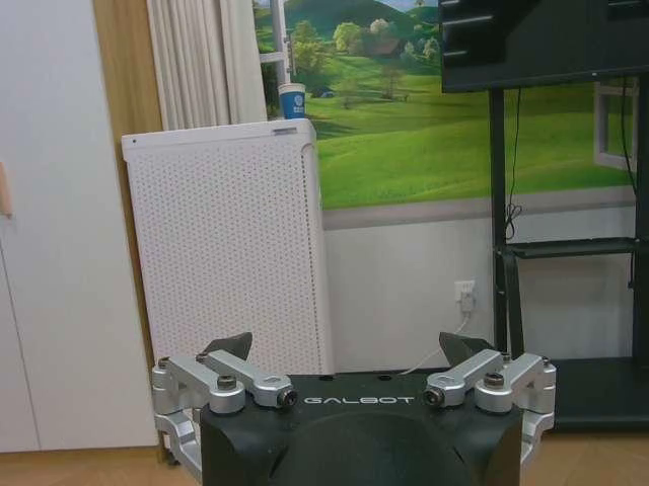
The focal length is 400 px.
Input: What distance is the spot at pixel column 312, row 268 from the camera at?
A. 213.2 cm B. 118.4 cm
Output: B
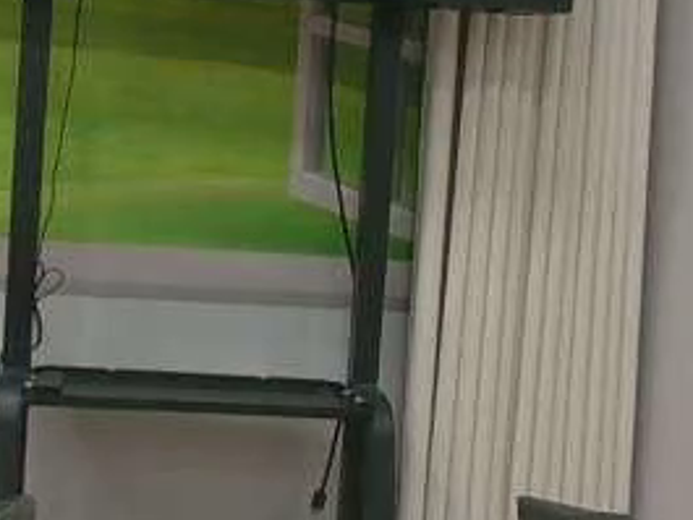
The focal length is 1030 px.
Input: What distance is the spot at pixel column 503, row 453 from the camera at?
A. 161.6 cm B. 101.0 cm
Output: A
